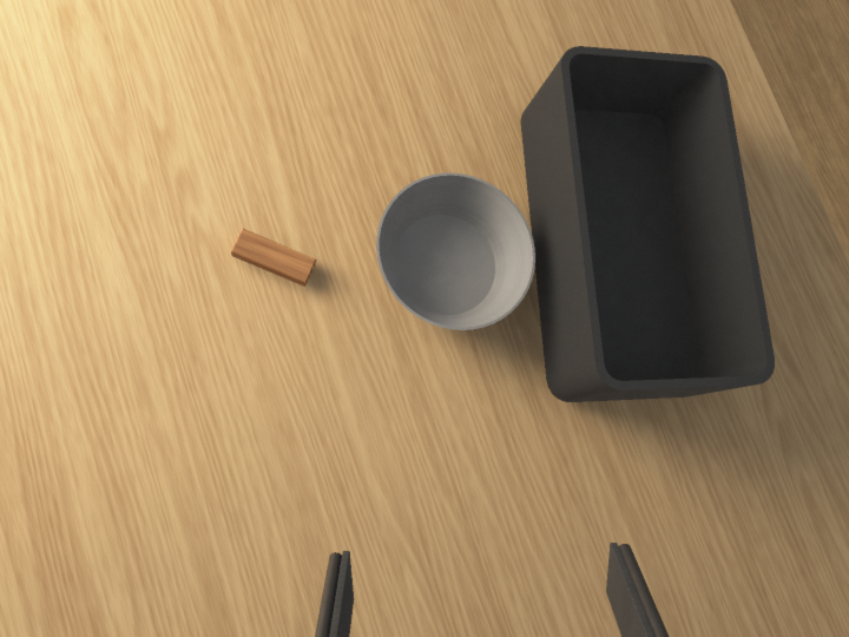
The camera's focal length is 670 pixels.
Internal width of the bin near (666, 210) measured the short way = 119 mm
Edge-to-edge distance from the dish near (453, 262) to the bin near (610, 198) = 15 mm
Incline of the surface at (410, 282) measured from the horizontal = 0 degrees
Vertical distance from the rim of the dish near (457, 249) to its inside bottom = 35 mm
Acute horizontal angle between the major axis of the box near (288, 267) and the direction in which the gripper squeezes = 22 degrees
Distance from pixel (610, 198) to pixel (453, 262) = 143 mm
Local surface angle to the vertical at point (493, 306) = 26 degrees
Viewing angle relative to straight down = 18 degrees
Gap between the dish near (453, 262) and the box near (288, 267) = 46 mm
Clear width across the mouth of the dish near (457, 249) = 110 mm
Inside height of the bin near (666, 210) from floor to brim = 74 mm
